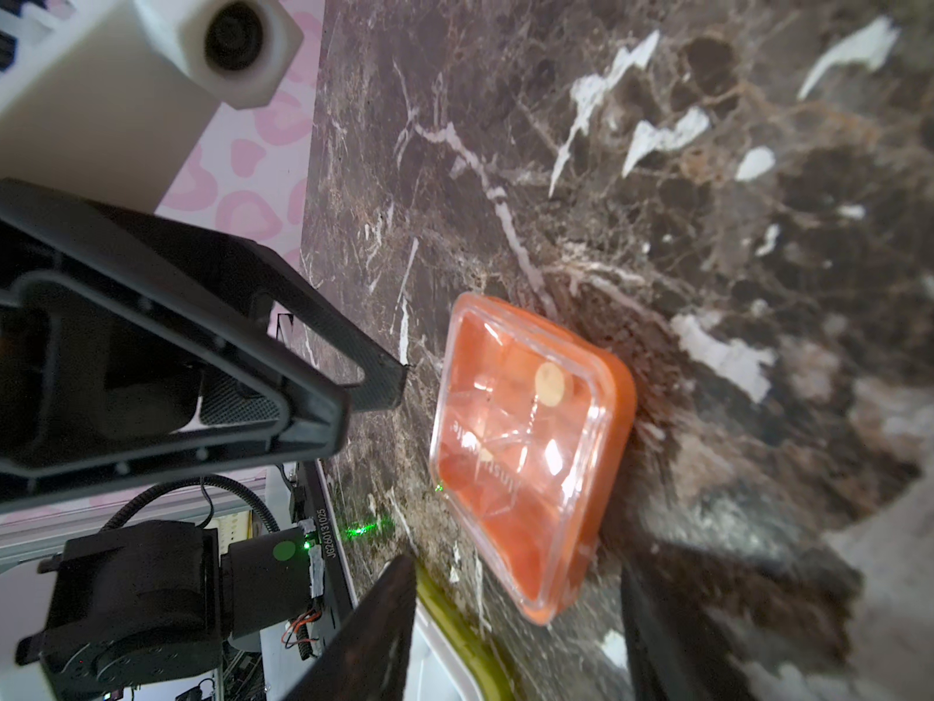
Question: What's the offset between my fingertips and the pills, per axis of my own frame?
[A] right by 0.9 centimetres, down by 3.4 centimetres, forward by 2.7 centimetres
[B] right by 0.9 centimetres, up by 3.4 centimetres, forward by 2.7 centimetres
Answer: B

